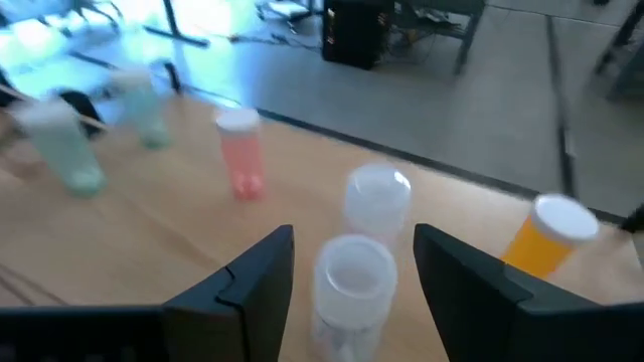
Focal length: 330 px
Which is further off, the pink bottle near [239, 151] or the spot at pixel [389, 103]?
the spot at pixel [389, 103]

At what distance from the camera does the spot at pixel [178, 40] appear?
about 299.8 cm

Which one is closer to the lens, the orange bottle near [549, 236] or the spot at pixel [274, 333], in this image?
the spot at pixel [274, 333]

